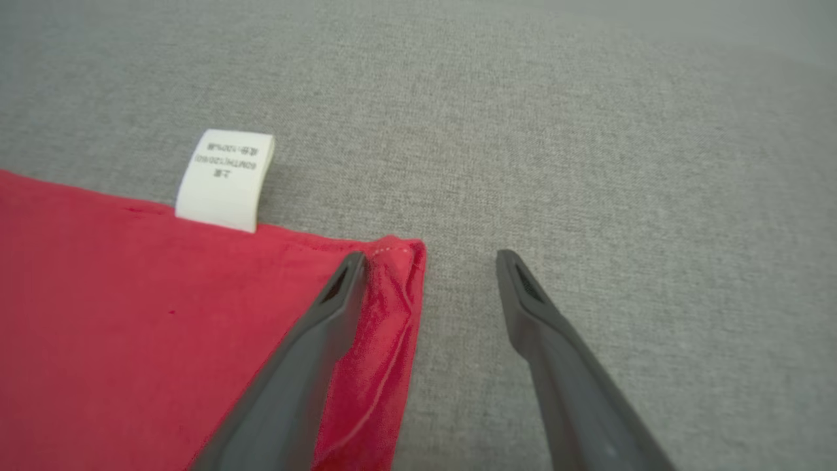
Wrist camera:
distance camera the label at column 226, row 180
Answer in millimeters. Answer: approx. 100 millimeters
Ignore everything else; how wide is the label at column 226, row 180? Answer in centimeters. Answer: approx. 2.5 centimeters
